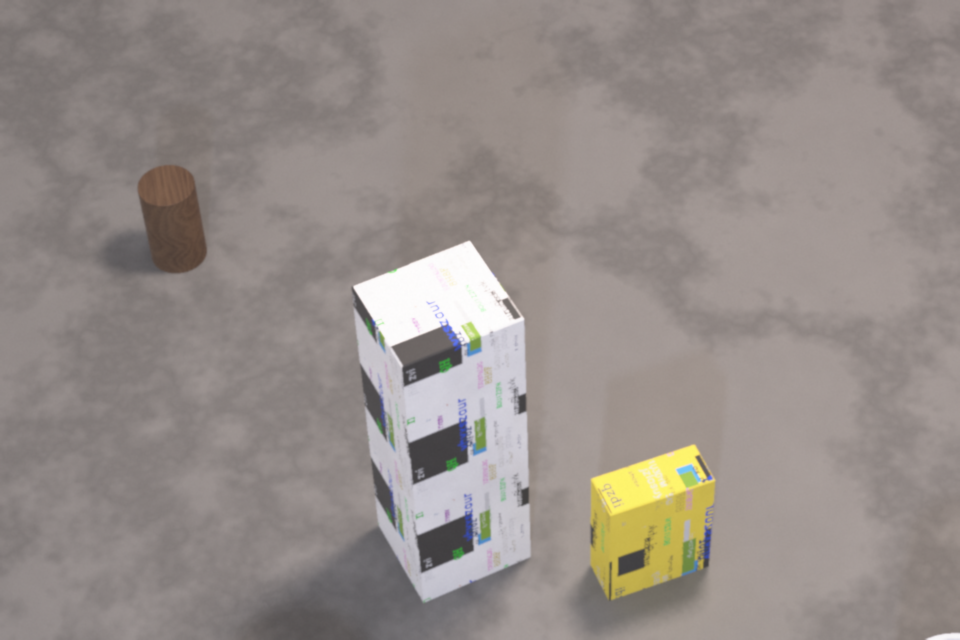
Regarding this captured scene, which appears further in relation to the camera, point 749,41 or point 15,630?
point 749,41

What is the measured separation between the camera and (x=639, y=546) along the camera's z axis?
4.390 feet

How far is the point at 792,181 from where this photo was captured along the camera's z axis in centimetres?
159.6

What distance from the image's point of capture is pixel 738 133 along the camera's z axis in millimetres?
1629

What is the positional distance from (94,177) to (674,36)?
0.44m

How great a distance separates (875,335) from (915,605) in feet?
0.70

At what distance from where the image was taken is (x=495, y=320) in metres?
1.22

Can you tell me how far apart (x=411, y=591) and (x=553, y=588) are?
0.09 metres

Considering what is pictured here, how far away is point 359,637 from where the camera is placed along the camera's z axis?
135.9cm

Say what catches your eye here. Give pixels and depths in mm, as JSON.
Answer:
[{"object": "cylinder", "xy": [172, 218], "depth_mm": 1516}]

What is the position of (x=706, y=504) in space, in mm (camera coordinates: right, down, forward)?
(133, 109, 1332)

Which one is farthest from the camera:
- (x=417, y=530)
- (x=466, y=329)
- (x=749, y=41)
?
(x=749, y=41)

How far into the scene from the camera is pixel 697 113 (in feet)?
5.39

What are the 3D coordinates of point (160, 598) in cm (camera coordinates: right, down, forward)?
(-19.5, 17.0, 138.2)

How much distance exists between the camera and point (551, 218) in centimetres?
158.0

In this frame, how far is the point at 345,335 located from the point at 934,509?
40.3 cm

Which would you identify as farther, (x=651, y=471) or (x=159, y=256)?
(x=159, y=256)

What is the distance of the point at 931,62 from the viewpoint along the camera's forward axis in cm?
167.1
